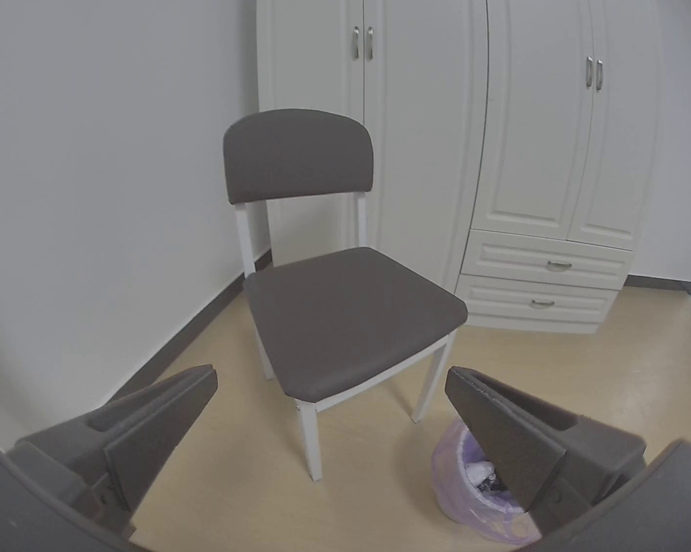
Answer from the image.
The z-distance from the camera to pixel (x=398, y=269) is sixty-one centimetres.
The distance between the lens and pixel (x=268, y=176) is fifty-one centimetres.
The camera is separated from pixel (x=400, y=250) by ninety-six centimetres.
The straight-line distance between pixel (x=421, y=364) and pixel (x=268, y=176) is eighty-one centimetres.
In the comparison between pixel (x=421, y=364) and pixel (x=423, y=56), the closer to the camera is pixel (x=423, y=56).
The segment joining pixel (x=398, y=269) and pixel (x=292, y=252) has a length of fifty-nine centimetres.
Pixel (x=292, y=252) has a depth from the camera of one hundred seven centimetres.
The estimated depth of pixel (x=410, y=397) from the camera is seventy-nine centimetres.
